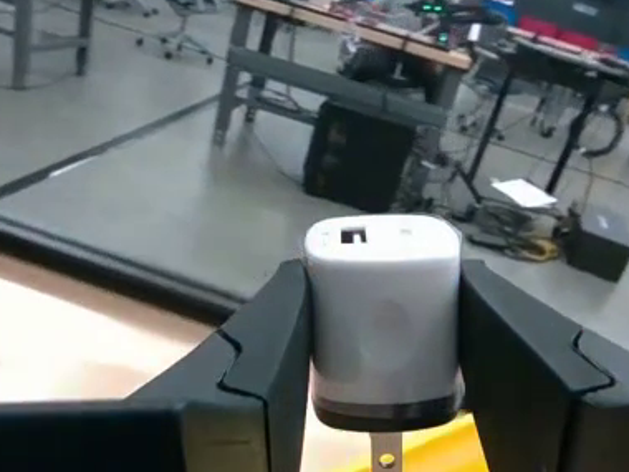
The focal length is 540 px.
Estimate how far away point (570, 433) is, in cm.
6.2
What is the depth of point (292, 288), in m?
0.09
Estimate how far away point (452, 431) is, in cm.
23.9
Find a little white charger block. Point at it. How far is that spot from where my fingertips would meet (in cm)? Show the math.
Where the fingertips would meet: pixel (395, 290), depth ≈ 10.9 cm
Little white charger block: pixel (381, 312), depth ≈ 9.9 cm
Forward = object depth − fingertip depth = 9.9 − 10.9 = -1.0 cm
Right of the fingertips ≈ -0.4 cm
Down from the fingertips ≈ 0.2 cm
Straight-line distance = √(forward² + right² + down²) = √((-1.0)² + (-0.4)² + 0.2²) = 1.1 cm
